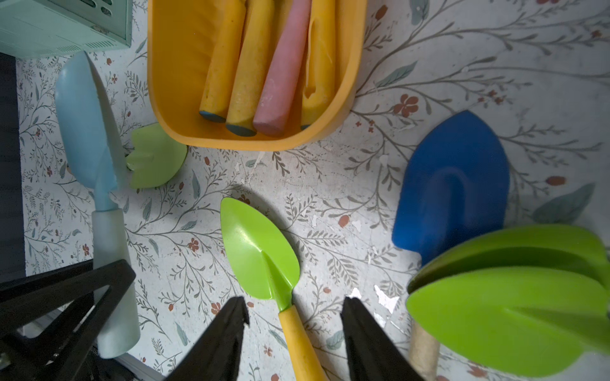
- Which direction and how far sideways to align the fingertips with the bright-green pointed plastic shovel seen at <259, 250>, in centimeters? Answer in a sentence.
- Lining my fingers up with the bright-green pointed plastic shovel seen at <259, 250> takes a sideways move of 3.7 centimetres left.
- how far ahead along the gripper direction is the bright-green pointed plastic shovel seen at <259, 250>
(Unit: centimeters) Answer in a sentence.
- The fingertips would come level with the bright-green pointed plastic shovel seen at <259, 250> after a forward move of 10.2 centimetres.
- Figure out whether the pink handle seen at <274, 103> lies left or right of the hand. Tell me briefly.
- The pink handle is positioned to the gripper's left.
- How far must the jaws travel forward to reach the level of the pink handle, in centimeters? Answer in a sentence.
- The axial distance from the jaws to the pink handle is 10.3 centimetres.
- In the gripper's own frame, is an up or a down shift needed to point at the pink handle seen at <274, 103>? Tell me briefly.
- It's up.
